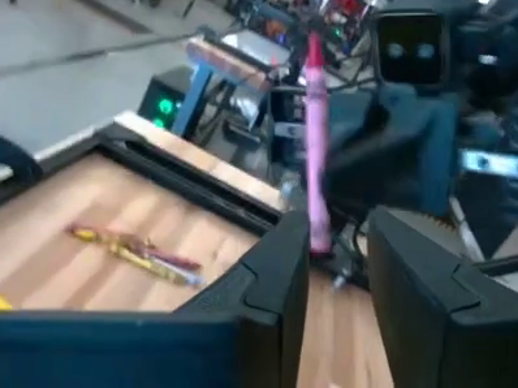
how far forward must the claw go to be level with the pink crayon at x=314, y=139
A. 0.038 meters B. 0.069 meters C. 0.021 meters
B
